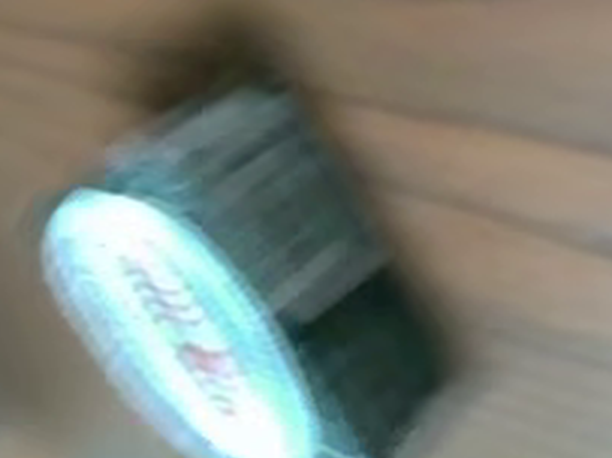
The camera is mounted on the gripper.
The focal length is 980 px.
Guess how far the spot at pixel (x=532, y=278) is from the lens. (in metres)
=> 0.127 m
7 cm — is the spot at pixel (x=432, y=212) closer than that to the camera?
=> no
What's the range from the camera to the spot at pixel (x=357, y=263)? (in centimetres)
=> 14.6 cm
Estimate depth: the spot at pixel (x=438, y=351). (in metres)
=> 0.155 m
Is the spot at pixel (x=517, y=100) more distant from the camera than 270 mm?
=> no
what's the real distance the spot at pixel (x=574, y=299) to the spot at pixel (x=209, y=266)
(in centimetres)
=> 4.9 cm
